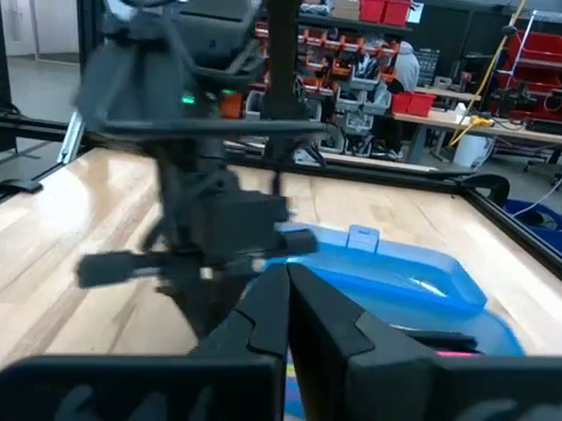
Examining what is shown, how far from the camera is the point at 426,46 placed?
4128 mm

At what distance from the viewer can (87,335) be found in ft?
0.960

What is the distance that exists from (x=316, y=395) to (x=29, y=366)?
56 mm

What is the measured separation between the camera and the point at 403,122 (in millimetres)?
2508

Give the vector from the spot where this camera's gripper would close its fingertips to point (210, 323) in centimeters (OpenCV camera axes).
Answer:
(-5.1, 6.1, 15.4)

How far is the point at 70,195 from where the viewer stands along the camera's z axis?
50.9cm

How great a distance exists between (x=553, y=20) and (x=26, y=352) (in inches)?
209.91

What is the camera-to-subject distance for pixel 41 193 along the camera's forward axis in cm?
50.2

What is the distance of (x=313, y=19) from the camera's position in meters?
2.210

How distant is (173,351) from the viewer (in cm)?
29.6

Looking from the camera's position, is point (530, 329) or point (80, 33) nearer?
point (530, 329)

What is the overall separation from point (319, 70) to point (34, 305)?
2.227 m

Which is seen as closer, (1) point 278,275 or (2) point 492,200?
(1) point 278,275

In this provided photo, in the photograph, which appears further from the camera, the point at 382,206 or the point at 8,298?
the point at 382,206

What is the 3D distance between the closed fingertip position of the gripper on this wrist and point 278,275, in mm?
16

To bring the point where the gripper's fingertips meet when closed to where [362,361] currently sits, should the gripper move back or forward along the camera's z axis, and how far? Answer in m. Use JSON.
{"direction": "back", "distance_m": 0.054}

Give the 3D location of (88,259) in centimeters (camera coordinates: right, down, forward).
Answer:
(-12.0, 3.0, 22.5)

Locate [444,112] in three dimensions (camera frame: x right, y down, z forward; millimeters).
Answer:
(1056, -636, 2566)

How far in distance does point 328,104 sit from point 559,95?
2343 millimetres

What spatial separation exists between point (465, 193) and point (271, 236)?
2.139 ft

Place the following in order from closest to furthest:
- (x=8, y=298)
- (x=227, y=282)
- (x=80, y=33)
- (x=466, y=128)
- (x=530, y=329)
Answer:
1. (x=227, y=282)
2. (x=8, y=298)
3. (x=530, y=329)
4. (x=80, y=33)
5. (x=466, y=128)

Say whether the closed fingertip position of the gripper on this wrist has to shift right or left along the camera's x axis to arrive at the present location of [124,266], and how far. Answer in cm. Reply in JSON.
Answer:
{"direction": "left", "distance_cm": 10.0}

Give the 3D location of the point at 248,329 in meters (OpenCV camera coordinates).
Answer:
(-0.006, 0.021, 0.066)

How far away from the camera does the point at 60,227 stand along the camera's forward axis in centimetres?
42.9

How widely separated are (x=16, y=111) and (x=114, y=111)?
0.773 m

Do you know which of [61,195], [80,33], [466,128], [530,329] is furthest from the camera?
[466,128]

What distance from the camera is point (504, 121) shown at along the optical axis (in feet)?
8.788
